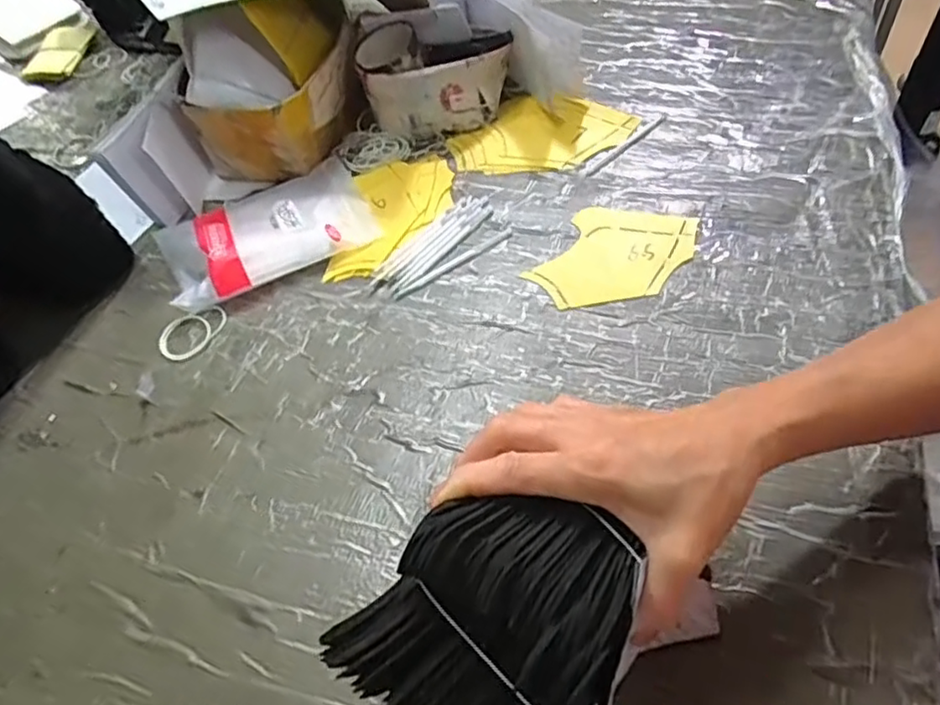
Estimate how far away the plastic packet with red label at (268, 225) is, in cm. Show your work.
Edges: (172, 303), (375, 216)
Physical size ≈ 19.8 cm
Size in pixels = √((375 - 172)² + (303 - 216)²) = 221 px
Focal length ≈ 650 px
Distance from the camera = focal length · physical size / size in pixels = 650 · 19.8 / 221 = 58.2 cm
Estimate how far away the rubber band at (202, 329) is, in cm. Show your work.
Edges: (158, 351), (227, 316)
Physical size ≈ 6.2 cm
Size in pixels = √((227 - 158)² + (351 - 316)²) = 77 px
Distance from the camera = focal length · physical size / size in pixels = 650 · 6.2 / 77 = 52.3 cm
